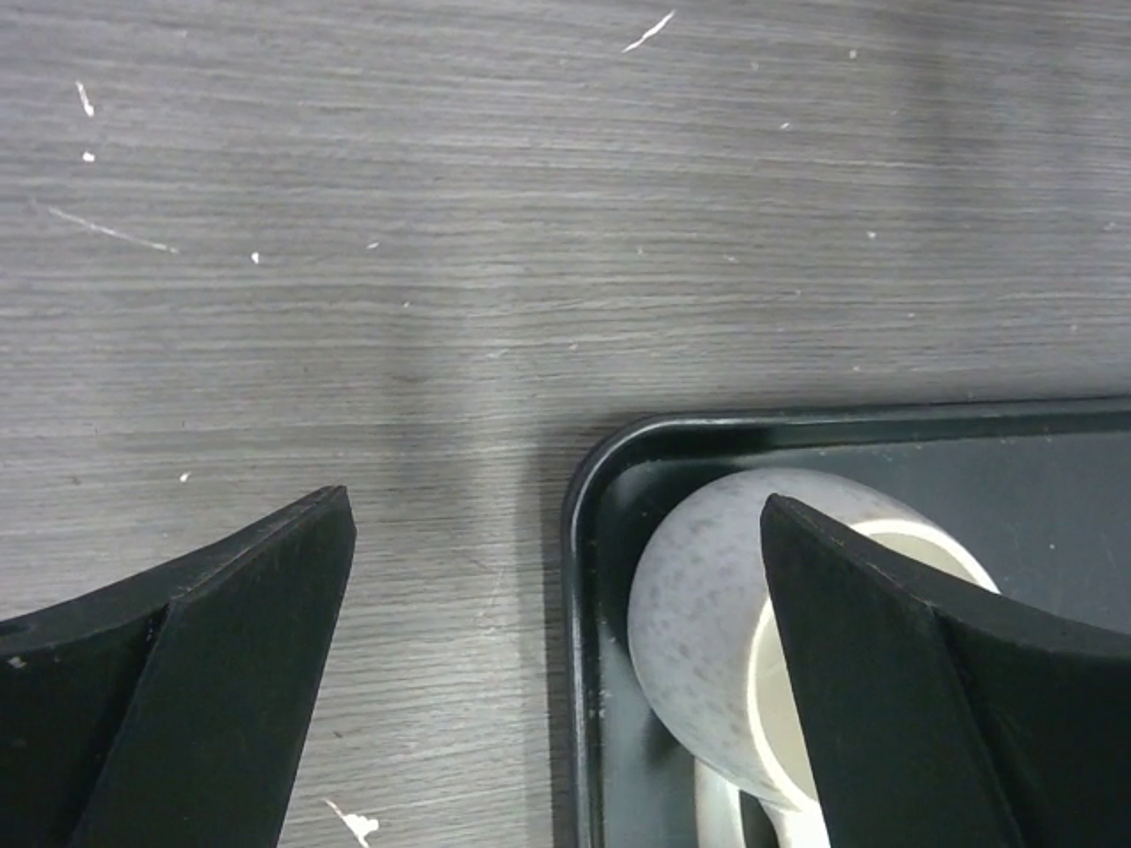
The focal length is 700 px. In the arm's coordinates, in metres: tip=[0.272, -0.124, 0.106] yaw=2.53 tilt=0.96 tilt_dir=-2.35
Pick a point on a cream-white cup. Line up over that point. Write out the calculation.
Cream-white cup: at (704, 643)
Where the gripper would land: (496, 490)
Gap right in the image ≈ 0.042 m
Gap up in the image ≈ -0.036 m
Image right, in the arm's axes = (cos(yaw), sin(yaw)) = (cos(2.53), sin(2.53)) = (-0.819, 0.574)
Image up, in the arm's axes = (-sin(yaw), cos(yaw)) = (-0.574, -0.819)
Move = gap right × image right + gap up × image up = 0.042 × (-0.819, 0.574) + (-0.036) × (-0.574, -0.819) = (-0.014, 0.054) m
Target = tip + move = (0.272, -0.124) + (-0.014, 0.054) = (0.258, -0.070) m
Distance to move = √((-0.014)² + 0.054²) = 0.056 m
Lined up already (within 0.02 m)? 0.056 ≥ 0.02, so no
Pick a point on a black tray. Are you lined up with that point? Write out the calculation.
Black tray: at (1022, 481)
Where the gripper would land: (496, 490)
Gap right in the image ≈ 0.217 m
Gap up in the image ≈ 0.004 m
Image right, in the arm's axes = (cos(yaw), sin(yaw)) = (cos(2.53), sin(2.53)) = (-0.819, 0.574)
Image up, in the arm's axes = (-sin(yaw), cos(yaw)) = (-0.574, -0.819)
Move = gap right × image right + gap up × image up = 0.217 × (-0.819, 0.574) + 0.004 × (-0.574, -0.819) = (-0.180, 0.121) m
Target = tip + move = (0.272, -0.124) + (-0.180, 0.121) = (0.092, -0.003) m
Distance to move = √((-0.180)² + 0.121²) = 0.217 m
Lined up (within 0.02 m)? 0.217 ≥ 0.02, so no
